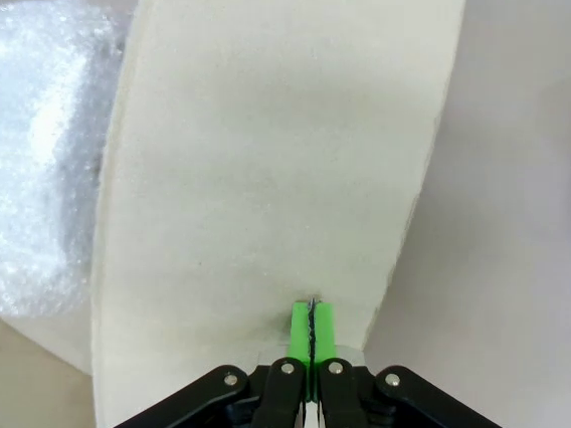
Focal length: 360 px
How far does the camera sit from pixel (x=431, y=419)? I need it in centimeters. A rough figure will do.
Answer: Approx. 8 centimeters.
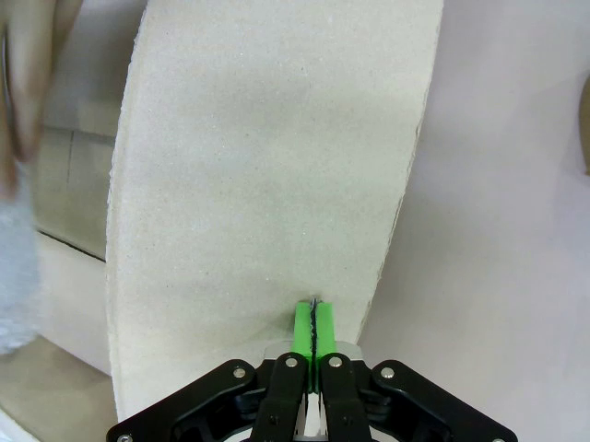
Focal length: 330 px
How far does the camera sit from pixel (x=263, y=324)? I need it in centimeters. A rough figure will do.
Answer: Approx. 14 centimeters.
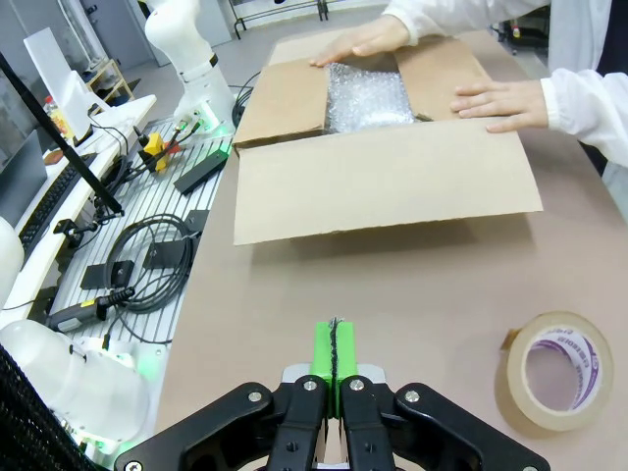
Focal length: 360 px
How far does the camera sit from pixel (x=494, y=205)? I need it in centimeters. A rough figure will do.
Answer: Approx. 32 centimeters.
